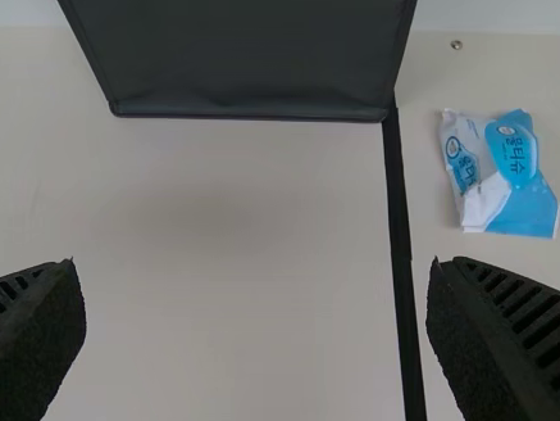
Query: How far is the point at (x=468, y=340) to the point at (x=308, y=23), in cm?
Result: 39.8
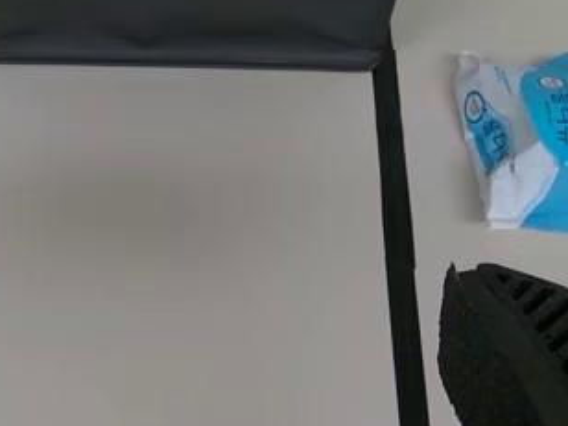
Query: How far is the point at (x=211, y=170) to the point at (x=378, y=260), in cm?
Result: 13.0
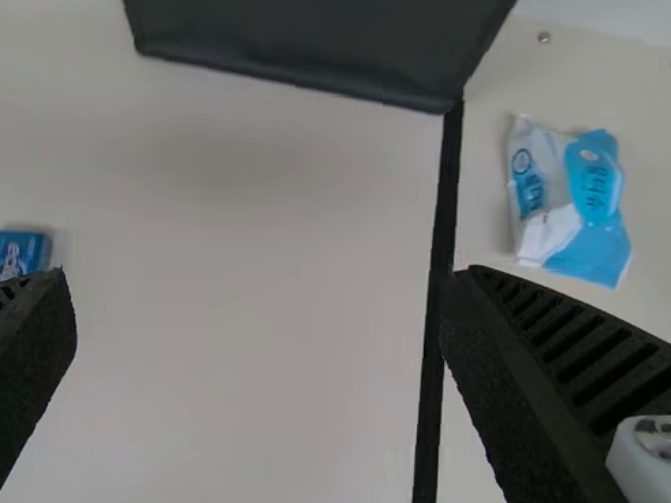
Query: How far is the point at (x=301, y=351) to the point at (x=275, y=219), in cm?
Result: 11.1
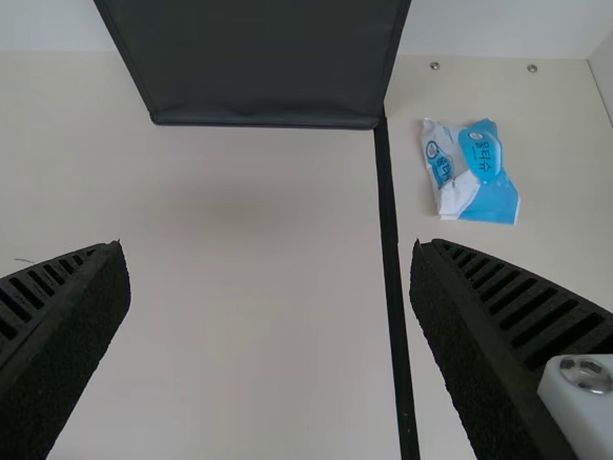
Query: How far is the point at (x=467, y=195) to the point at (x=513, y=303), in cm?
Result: 40.2
